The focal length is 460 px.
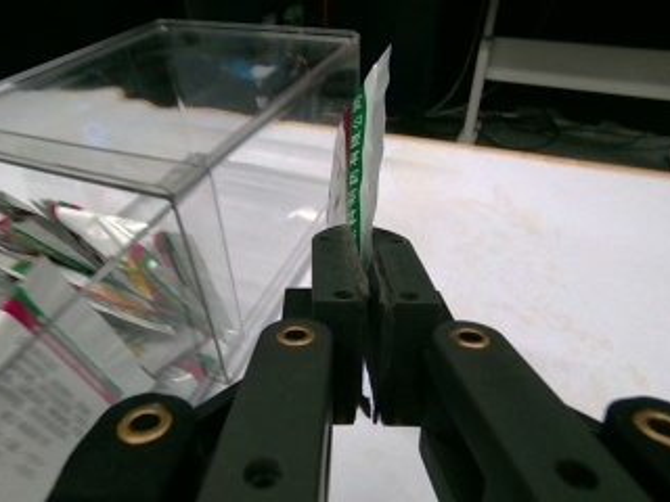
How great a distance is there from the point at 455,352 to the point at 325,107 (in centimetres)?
20.6

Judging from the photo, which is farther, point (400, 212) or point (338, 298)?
point (400, 212)

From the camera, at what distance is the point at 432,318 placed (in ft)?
0.26

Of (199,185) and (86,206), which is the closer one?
(199,185)

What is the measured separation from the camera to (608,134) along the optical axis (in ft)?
6.01

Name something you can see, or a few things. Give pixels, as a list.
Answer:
- flat white-and-green foil sachet (359, 147)

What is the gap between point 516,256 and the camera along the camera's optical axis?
28.7cm

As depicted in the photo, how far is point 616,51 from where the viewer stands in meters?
1.50

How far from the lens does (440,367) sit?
69 mm

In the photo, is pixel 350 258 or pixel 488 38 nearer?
pixel 350 258

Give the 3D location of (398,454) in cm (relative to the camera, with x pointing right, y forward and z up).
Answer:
(2.7, 19.3, -8.6)

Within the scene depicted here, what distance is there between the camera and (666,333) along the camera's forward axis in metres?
0.24

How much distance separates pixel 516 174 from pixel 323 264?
0.31 meters

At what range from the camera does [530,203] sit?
0.33 metres

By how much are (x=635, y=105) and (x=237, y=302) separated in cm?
214.8

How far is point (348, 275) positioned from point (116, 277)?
86mm

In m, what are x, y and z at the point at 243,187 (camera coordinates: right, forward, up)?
(-0.038, 0.189, 0.027)

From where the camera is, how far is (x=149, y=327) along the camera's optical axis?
165 mm
